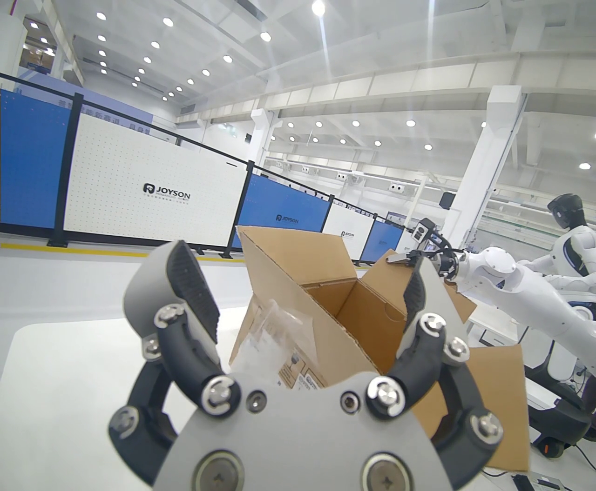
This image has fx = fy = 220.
Operator: Quick one: depth of the spot at pixel (486, 223)?
1: 17 feet
2: 11 feet
3: 27 feet
4: 7 feet
Robot: 3: 27 feet
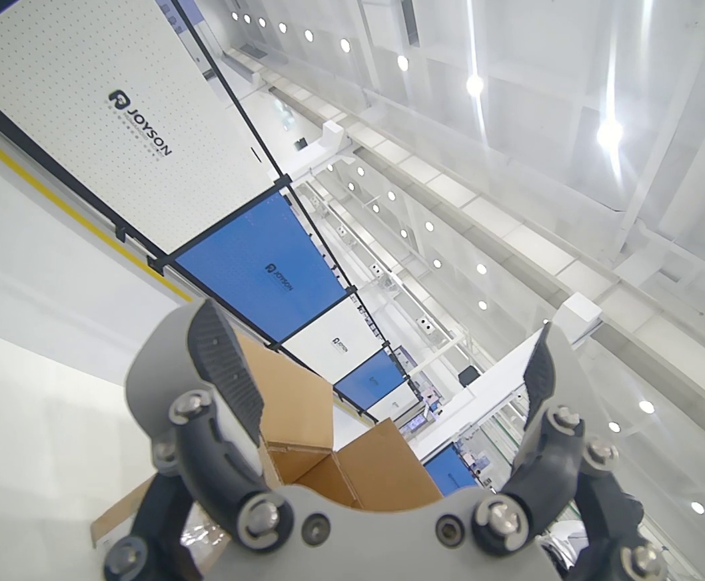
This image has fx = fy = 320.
Operator: Quick one: depth of the spot at pixel (641, 351)?
1: 22 feet
2: 11 feet
Robot: 1: 22 feet
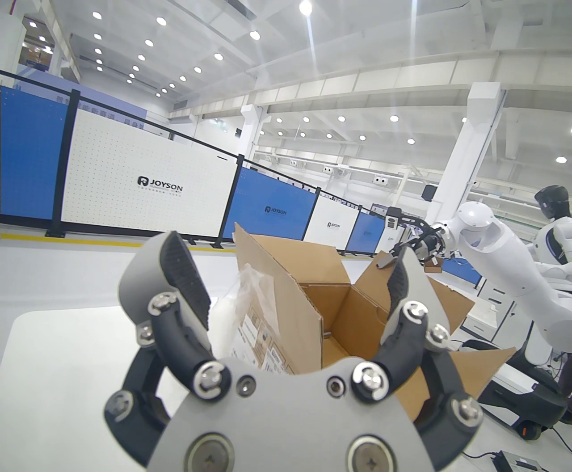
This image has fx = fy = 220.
Operator: Quick one: depth of the spot at pixel (419, 62)?
1: 11 feet
2: 22 feet
3: 15 feet
Robot: 2: 22 feet
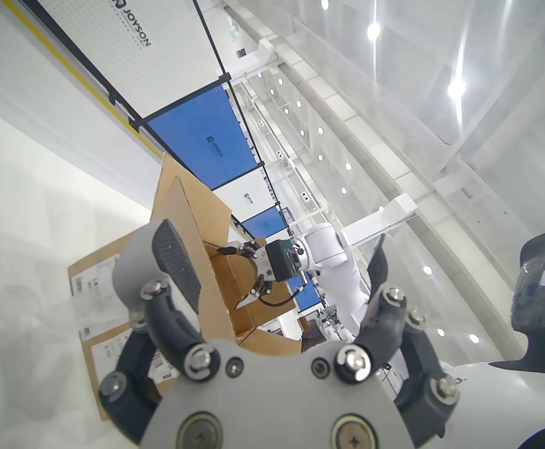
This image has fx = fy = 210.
Operator: Quick one: depth of the spot at pixel (268, 77)?
1: 15 feet
2: 60 feet
3: 119 feet
4: 30 feet
Robot: 4: 30 feet
